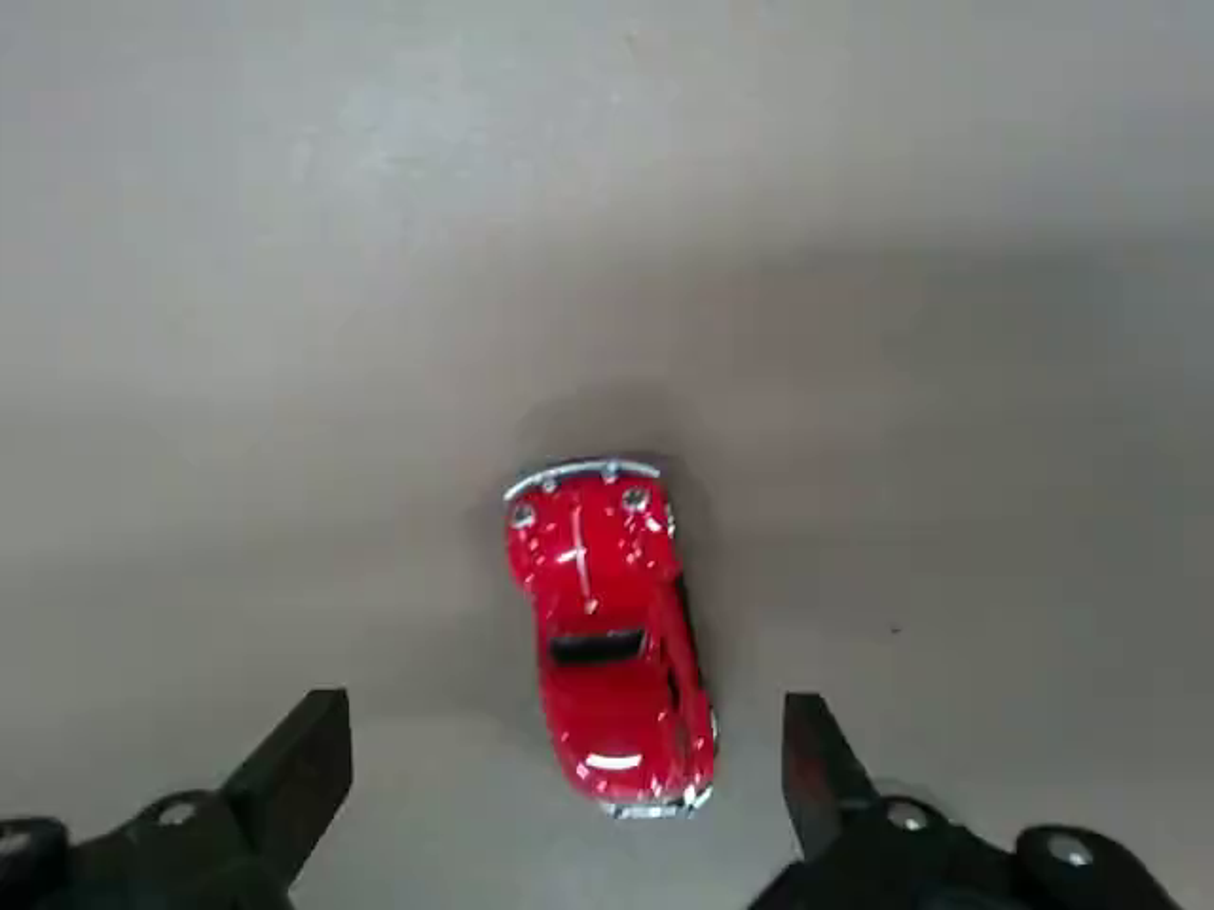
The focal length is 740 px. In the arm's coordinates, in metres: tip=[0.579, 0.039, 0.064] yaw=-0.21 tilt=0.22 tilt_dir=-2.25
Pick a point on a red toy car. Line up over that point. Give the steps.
Red toy car: at (588, 522)
Where the gripper would land: (595, 612)
Error right in the picture: about -0.003 m
Error up in the picture: about 0.022 m
Picture right, in the arm's axes = (cos(yaw), sin(yaw)) = (cos(-0.21), sin(-0.21)) = (0.978, -0.208)
Picture up, in the arm's axes = (-sin(yaw), cos(yaw)) = (0.208, 0.978)
Move = error right * picture right + error up * picture up = -0.003 * (0.978, -0.208) + 0.022 * (0.208, 0.978) = (0.002, 0.022) m
Target = tip + move = (0.579, 0.039) + (0.002, 0.022) = (0.581, 0.061) m
Distance to move = sqrt(0.002^2 + 0.022^2) = 0.022 m
Lined up before the move (within 0.02 m)? 0.022 >= 0.02, so no
